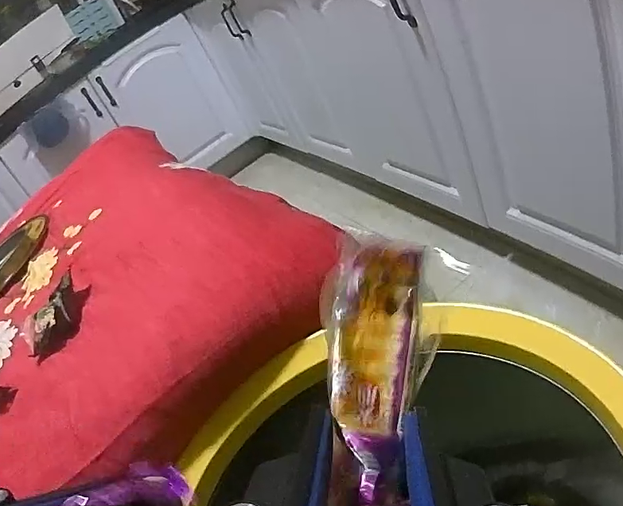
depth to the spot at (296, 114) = 142.3 cm
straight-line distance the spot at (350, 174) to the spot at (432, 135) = 55.6 cm
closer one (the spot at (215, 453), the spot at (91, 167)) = the spot at (215, 453)
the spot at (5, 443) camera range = 27.0 cm
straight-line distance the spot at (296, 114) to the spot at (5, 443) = 128.1 cm
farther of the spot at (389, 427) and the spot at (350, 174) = the spot at (350, 174)
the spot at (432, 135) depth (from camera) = 88.9 cm
